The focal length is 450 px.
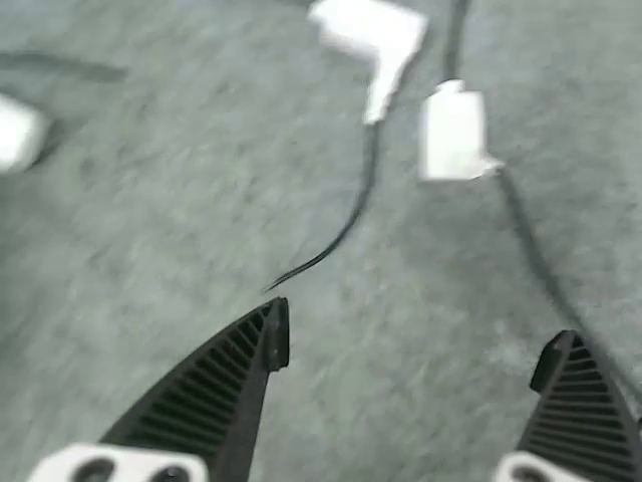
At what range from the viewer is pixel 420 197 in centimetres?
27.3

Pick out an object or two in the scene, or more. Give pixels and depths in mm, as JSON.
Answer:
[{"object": "angled white plug", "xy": [366, 30], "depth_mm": 255}, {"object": "blocky white plug", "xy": [452, 132], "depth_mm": 260}]

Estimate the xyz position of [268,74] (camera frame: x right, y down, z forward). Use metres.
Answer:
(-0.028, -0.095, 0.265)

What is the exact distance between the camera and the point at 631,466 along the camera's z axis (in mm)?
77

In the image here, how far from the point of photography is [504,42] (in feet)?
0.91

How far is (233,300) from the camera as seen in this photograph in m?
0.26

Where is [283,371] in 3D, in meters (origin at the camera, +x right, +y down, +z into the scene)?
(-0.020, 0.077, 0.268)

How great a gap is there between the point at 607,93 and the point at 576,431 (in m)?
0.28

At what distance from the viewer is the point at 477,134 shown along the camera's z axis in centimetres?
26.0

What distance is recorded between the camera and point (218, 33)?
26.8 centimetres

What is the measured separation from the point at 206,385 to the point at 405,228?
197 mm

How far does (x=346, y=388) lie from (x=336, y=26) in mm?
210

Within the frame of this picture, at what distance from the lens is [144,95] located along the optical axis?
0.27m

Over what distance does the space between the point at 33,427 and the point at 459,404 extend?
0.25 metres

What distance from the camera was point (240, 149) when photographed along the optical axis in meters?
0.26
